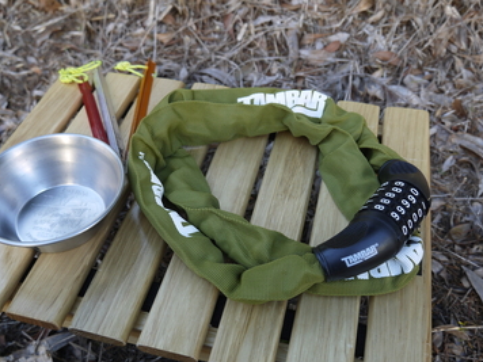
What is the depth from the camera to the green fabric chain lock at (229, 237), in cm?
36.9
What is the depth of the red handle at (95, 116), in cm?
39.5
